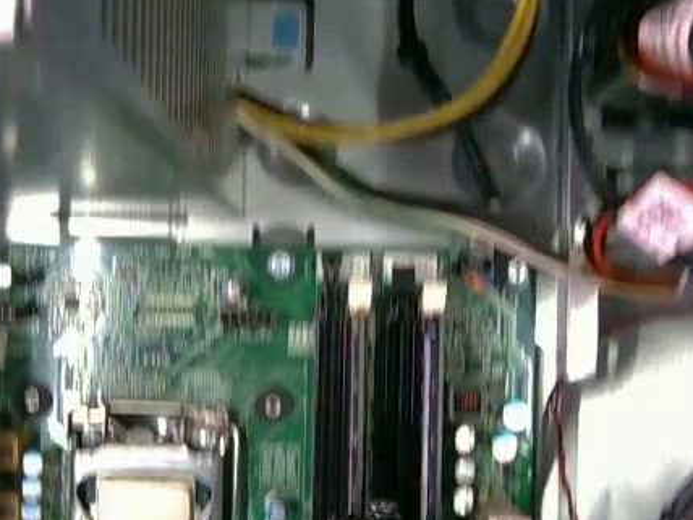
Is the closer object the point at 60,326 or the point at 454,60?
the point at 60,326

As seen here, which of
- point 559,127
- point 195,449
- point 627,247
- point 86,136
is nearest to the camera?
point 86,136

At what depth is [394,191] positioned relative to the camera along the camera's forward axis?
0.200 m

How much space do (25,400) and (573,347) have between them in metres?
0.173

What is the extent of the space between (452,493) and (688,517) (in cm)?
6.2

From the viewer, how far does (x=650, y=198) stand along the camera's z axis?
12.8 cm

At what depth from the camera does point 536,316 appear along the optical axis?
207 millimetres

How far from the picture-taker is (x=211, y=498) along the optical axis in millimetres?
189

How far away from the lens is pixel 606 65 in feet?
0.639

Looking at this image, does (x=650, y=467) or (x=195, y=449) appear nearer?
(x=195, y=449)

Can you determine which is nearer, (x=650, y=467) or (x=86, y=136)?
(x=86, y=136)

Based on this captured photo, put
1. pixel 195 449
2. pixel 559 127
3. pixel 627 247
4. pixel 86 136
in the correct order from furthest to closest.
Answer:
pixel 559 127 → pixel 195 449 → pixel 627 247 → pixel 86 136

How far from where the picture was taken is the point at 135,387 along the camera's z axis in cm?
19.5

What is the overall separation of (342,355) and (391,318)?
19 mm

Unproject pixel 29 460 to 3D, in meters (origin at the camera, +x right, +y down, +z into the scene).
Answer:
(-0.096, 0.061, 0.186)

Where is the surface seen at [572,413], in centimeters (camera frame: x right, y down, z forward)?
(7.4, 5.1, 21.1)

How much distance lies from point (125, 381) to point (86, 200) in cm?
5.8

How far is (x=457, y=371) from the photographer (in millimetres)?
197

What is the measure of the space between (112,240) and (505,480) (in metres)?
0.141

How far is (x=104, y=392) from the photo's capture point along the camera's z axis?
19.4 centimetres

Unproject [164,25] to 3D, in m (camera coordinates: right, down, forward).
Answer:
(-0.030, -0.039, 0.107)

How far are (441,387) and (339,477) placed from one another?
4.2cm

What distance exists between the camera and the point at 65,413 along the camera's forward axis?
0.192 m
